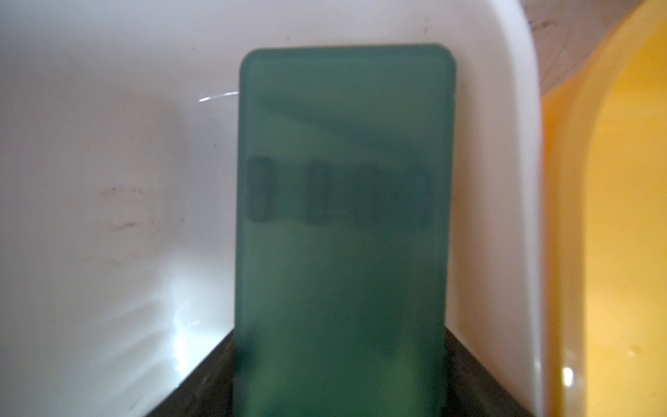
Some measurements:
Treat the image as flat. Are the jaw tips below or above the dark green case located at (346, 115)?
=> Below.
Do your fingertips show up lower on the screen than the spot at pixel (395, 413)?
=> No.
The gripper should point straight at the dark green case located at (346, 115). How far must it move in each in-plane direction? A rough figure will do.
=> 0.00 m to the right, then 0.08 m up.
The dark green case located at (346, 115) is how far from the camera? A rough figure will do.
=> 0.07 m.
